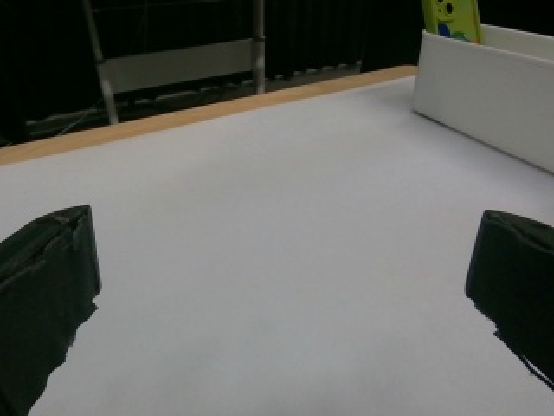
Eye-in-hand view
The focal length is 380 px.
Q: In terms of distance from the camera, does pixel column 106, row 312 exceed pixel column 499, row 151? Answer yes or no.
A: no
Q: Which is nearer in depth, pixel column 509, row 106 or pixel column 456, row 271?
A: pixel column 456, row 271
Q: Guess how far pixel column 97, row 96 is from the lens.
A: 1.87 m
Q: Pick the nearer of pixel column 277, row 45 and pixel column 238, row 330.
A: pixel column 238, row 330
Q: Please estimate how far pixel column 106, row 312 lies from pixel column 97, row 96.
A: 1.95 m
